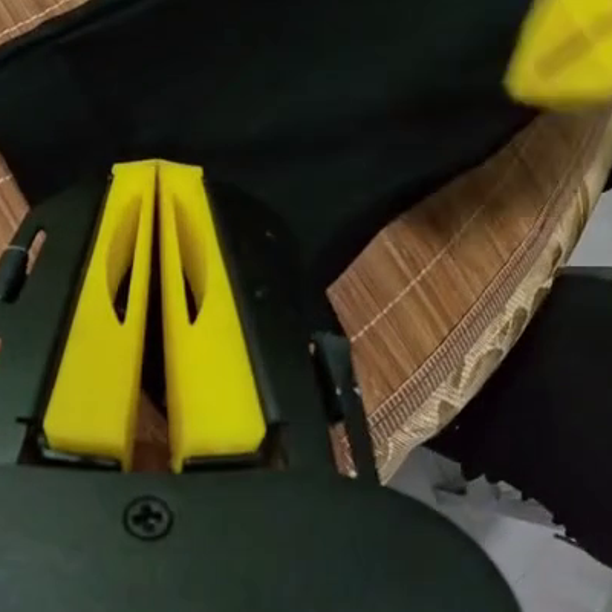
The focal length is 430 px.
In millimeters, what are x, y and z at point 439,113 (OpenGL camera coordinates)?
(106, 130, -298)

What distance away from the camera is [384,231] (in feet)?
0.95

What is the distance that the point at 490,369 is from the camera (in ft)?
1.14

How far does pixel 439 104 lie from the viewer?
297 millimetres

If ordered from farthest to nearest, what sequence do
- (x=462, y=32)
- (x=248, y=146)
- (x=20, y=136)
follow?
(x=462, y=32), (x=248, y=146), (x=20, y=136)

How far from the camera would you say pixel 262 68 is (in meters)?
0.24

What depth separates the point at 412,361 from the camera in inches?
11.79

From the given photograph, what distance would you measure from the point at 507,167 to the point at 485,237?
0.07 m

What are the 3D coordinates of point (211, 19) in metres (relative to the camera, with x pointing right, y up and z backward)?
(-0.048, 0.173, -0.220)

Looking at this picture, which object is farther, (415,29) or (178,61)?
(415,29)

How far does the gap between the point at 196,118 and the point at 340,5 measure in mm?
146

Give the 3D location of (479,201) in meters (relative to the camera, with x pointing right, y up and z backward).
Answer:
(0.138, 0.071, -0.328)

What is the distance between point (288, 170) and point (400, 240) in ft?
0.31

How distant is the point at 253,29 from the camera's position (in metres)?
0.23

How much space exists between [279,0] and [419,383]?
0.891ft

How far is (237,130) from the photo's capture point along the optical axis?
0.762 feet

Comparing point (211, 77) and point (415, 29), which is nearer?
point (211, 77)

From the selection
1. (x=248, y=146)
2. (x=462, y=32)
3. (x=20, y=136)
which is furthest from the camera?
(x=462, y=32)

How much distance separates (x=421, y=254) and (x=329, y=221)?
0.08 meters

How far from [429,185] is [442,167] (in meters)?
0.02

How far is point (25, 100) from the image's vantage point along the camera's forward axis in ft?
0.59

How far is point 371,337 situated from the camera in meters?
0.28

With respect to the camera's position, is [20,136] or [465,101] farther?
[465,101]
